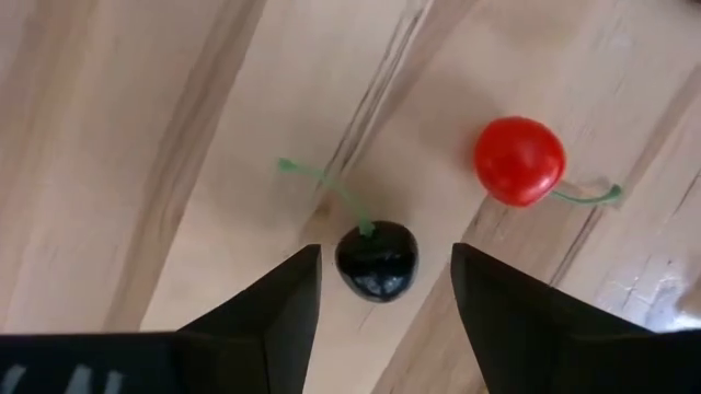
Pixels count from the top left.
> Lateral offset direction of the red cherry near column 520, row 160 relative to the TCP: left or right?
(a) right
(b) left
a
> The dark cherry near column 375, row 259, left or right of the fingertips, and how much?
0.5 cm to the left.
